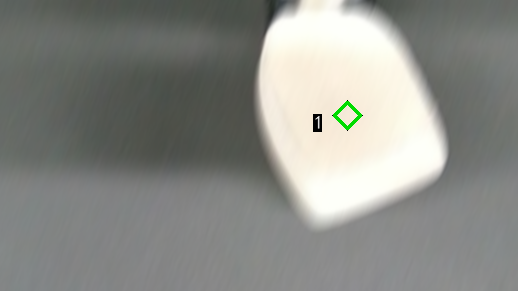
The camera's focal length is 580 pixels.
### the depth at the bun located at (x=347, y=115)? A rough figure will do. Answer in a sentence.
The bun located at (x=347, y=115) appears at a camera distance of 14cm.

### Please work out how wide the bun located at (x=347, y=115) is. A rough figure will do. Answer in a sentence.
To fit around the bun located at (x=347, y=115), the fingers should spread 4cm.

